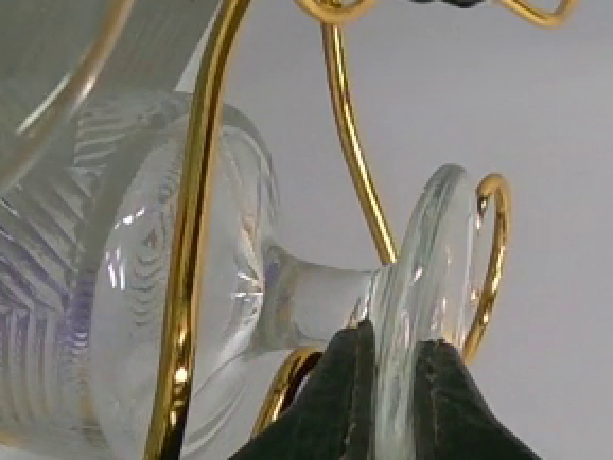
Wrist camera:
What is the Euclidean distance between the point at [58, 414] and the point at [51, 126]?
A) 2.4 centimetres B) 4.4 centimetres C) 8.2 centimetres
B
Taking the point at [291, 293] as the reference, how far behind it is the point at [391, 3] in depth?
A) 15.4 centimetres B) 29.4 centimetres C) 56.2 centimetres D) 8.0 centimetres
C
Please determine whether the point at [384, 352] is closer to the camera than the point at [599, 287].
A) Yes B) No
A
